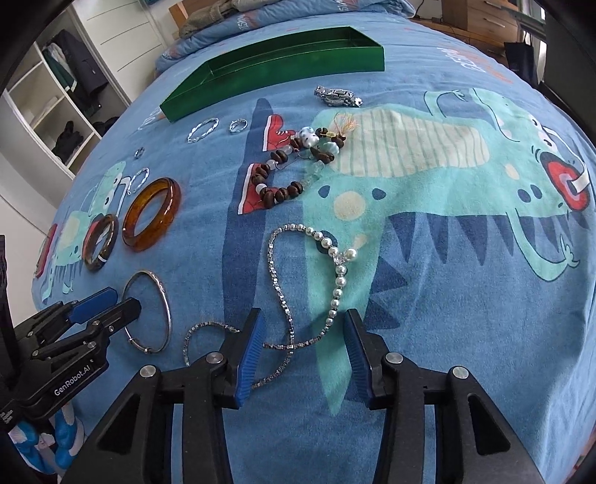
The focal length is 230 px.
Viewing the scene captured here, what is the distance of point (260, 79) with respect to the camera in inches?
8.43

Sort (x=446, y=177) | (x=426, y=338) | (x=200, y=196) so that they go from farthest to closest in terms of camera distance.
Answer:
(x=200, y=196)
(x=446, y=177)
(x=426, y=338)

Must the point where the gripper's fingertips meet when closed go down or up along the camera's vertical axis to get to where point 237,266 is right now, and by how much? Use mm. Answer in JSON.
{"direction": "up", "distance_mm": 29}

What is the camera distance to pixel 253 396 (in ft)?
0.365

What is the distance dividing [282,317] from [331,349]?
0.103 feet

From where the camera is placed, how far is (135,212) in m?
0.185

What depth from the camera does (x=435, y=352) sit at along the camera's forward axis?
94 mm

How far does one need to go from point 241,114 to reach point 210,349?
0.219 metres

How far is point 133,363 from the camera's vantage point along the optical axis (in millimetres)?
138

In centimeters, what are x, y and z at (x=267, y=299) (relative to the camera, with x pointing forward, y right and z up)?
(12.6, -2.0, -2.5)

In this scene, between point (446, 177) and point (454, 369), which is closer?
point (454, 369)

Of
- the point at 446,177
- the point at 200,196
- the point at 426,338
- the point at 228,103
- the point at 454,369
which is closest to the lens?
the point at 454,369

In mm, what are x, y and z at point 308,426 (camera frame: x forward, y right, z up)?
(97, 2, -92)

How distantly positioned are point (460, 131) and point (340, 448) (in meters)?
0.233

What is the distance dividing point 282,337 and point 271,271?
0.121 feet

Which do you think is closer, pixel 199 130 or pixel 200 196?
pixel 200 196

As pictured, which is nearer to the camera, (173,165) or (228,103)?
(173,165)

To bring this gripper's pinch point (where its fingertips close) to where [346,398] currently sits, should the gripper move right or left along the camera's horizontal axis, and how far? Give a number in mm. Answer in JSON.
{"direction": "right", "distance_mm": 21}

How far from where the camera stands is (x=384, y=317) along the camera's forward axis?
0.108m

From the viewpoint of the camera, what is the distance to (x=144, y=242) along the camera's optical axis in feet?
0.525

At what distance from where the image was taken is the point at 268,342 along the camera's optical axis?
0.391 feet

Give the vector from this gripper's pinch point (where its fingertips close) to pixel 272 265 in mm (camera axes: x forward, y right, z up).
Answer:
(1, -19, 30)

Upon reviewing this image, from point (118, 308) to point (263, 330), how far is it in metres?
0.122

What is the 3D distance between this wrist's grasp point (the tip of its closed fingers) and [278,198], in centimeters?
7.4

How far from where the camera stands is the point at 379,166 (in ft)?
0.457

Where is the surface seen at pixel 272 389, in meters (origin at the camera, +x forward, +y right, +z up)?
(0.111, -0.017, -0.075)

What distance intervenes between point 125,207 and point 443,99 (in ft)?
1.192
